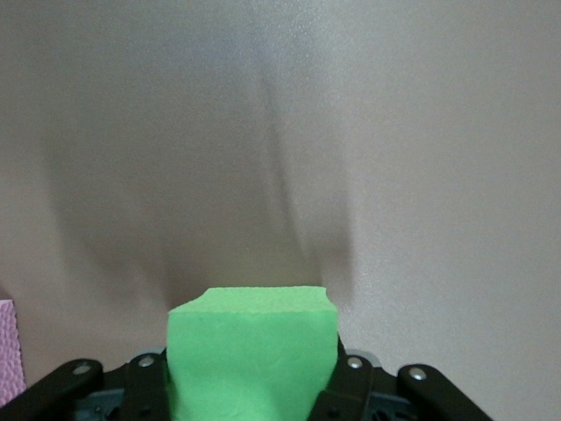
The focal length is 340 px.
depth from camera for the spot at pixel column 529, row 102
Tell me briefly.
Depth: 164 mm.
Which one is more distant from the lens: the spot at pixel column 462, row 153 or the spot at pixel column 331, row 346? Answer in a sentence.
The more distant is the spot at pixel column 462, row 153.
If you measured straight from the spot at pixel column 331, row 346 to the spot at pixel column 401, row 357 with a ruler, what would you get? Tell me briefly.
Best guess: 84 mm.
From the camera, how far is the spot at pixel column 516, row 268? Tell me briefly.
Around 172 mm.
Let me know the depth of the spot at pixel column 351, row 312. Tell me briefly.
Approximately 173 mm.
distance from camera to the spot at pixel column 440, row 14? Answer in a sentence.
Its depth is about 160 mm.
